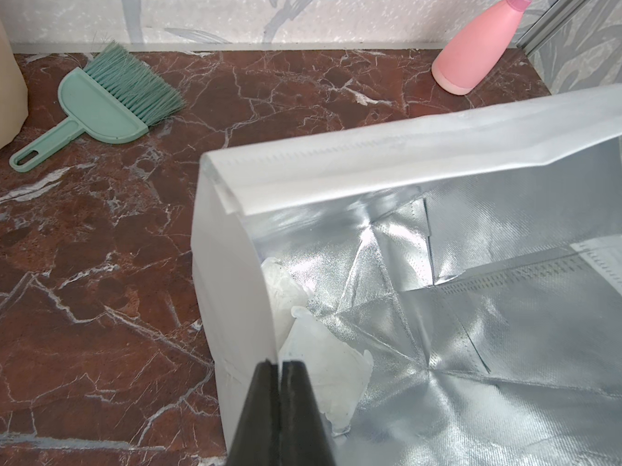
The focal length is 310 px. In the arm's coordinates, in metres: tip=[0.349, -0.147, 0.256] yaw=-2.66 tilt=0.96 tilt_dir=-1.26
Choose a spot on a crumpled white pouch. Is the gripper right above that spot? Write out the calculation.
Crumpled white pouch: at (324, 373)
Spot straight below the gripper: (225, 372)
Gap right in the image ~ 0.094 m
Gap up in the image ~ -0.002 m
Image right, in the arm's axes = (cos(yaw), sin(yaw)) = (cos(-2.66), sin(-2.66)) = (-0.886, -0.463)
Image up, in the arm's axes = (-sin(yaw), cos(yaw)) = (0.463, -0.886)
Move = gap right * image right + gap up * image up = 0.094 * (-0.886, -0.463) + (-0.002) * (0.463, -0.886) = (-0.084, -0.042) m
Target = tip + move = (0.349, -0.147) + (-0.084, -0.042) = (0.265, -0.189) m
Distance to move = sqrt((-0.084)**2 + (-0.042)**2) = 0.094 m
Lined up (within 0.02 m)? 0.094 >= 0.02, so no
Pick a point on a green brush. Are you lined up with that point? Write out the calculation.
Green brush: at (108, 105)
Spot straight below the gripper: (225, 372)
Gap right in the image ~ -0.167 m
Gap up in the image ~ 0.278 m
Image right, in the arm's axes = (cos(yaw), sin(yaw)) = (cos(-2.66), sin(-2.66)) = (-0.886, -0.463)
Image up, in the arm's axes = (-sin(yaw), cos(yaw)) = (0.463, -0.886)
Move = gap right * image right + gap up * image up = -0.167 * (-0.886, -0.463) + 0.278 * (0.463, -0.886) = (0.277, -0.169) m
Target = tip + move = (0.349, -0.147) + (0.277, -0.169) = (0.626, -0.316) m
Distance to move = sqrt(0.277**2 + (-0.169)**2) = 0.324 m
Lined up (within 0.02 m)? 0.324 >= 0.02, so no
